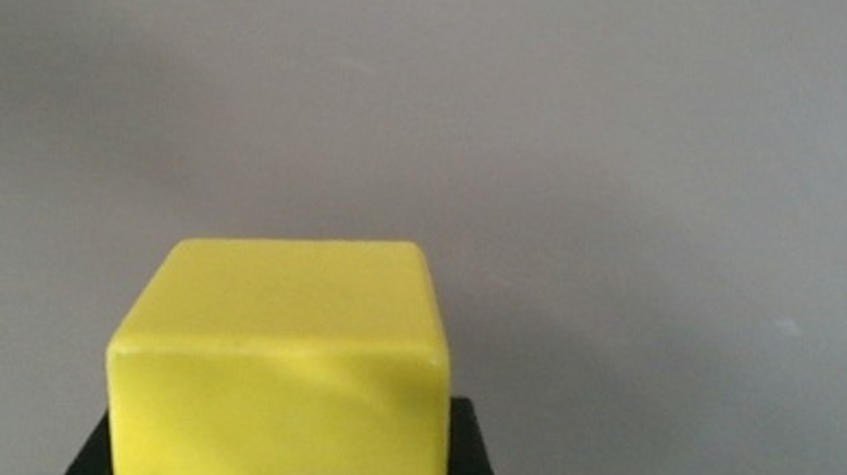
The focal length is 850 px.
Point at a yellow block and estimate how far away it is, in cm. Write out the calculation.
Pixel: (277, 371)
Opposite edges: (114, 439), (447, 439)
Span in pixels = 447 - 114 = 333 px
Actual span ≈ 5.1 cm
Depth = focal length · actual span / span in pixels = 850 · 5.1 / 333 = 13.0 cm
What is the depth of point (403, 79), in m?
0.292
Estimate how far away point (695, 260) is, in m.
0.291
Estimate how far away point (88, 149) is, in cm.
31.1
